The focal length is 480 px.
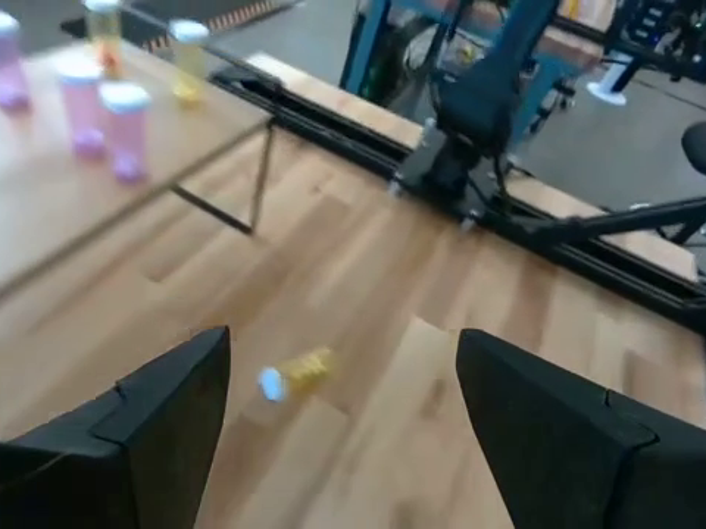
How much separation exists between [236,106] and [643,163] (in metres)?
3.086

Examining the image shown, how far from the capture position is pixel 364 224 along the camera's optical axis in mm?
582

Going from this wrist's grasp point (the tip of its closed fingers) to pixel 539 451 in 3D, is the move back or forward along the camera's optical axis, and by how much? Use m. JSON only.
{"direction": "back", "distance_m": 0.031}

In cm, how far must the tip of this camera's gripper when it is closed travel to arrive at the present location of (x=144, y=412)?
5.5

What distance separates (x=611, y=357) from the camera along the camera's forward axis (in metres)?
0.537

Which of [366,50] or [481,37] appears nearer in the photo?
[481,37]

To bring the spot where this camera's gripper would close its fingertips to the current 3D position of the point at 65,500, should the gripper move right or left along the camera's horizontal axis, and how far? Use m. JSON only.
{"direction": "left", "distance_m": 0.028}

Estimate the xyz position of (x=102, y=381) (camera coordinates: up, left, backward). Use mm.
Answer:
(-93, 200, -362)

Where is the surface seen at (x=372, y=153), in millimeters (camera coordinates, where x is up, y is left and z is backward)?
(155, -26, -671)

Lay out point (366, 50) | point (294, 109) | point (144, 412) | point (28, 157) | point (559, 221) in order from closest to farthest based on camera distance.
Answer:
point (144, 412) < point (28, 157) < point (559, 221) < point (294, 109) < point (366, 50)

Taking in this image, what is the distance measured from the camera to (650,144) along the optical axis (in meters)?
3.138

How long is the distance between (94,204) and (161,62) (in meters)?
0.207

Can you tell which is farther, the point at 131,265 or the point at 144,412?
the point at 131,265

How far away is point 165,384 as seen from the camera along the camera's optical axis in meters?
0.073

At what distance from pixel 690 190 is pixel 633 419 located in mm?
3317

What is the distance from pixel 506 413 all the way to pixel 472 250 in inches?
20.92

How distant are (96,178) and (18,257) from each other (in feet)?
0.262

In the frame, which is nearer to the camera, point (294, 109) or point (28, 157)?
point (28, 157)

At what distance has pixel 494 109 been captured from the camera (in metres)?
0.556

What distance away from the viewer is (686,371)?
55.5 centimetres

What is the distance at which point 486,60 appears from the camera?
545 mm

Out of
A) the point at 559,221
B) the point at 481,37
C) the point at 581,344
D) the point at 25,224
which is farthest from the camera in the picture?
the point at 481,37

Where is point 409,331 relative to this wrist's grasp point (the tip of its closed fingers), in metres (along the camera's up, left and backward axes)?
(-0.047, -0.056, -0.376)

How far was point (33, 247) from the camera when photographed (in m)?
0.257

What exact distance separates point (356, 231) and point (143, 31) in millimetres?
2610

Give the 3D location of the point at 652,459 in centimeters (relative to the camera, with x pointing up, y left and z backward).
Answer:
(-2.3, -3.5, -5.9)

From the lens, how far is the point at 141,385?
7.2 centimetres
